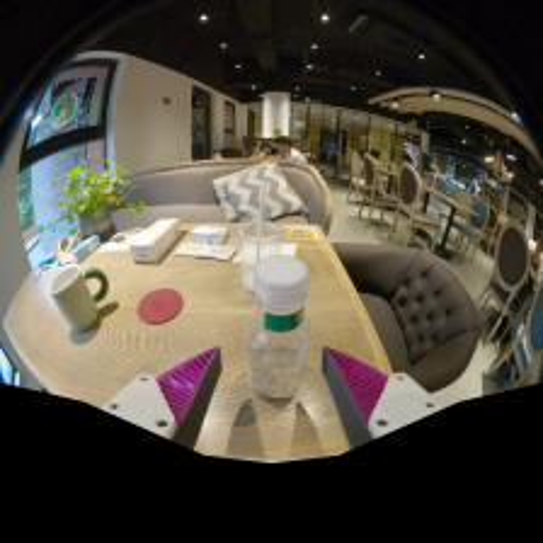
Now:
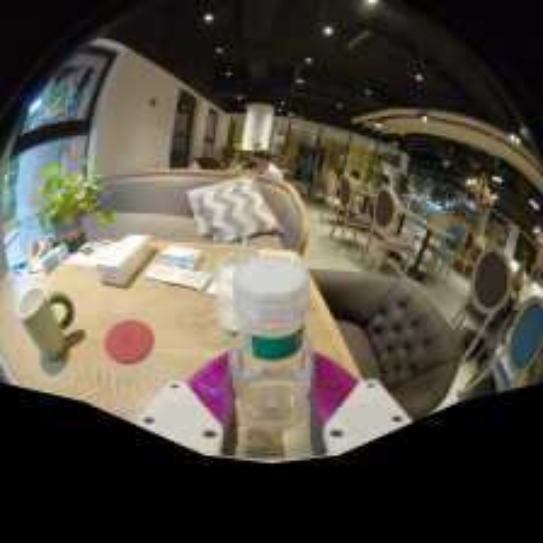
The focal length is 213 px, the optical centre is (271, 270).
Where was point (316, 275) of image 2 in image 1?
[338, 248]
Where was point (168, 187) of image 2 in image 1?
[193, 178]
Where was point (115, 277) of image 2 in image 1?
[147, 255]
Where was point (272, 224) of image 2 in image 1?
[297, 204]
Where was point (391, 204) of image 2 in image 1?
[413, 182]
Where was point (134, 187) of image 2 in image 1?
[159, 182]
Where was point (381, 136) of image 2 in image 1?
[399, 116]
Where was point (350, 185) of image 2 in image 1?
[372, 165]
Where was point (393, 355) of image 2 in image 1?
[417, 326]
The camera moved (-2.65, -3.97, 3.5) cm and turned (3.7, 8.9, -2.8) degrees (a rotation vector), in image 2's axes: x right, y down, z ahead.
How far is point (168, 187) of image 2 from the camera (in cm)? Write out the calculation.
In image 1: (193, 178)
Lens distortion: too large to triangulate
Depth ≈ 133.0 cm
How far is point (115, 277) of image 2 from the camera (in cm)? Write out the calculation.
In image 1: (147, 255)
Lens distortion: too large to triangulate
Depth ≈ 35.3 cm
